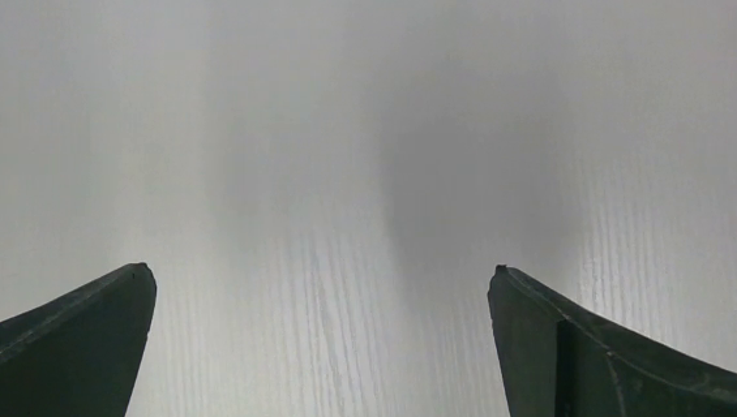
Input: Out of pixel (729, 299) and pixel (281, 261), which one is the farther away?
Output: Pixel (281, 261).
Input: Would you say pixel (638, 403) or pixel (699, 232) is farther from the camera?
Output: Pixel (699, 232).
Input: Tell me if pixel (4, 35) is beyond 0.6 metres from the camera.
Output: No.
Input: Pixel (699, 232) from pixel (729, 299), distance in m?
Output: 0.027 metres.
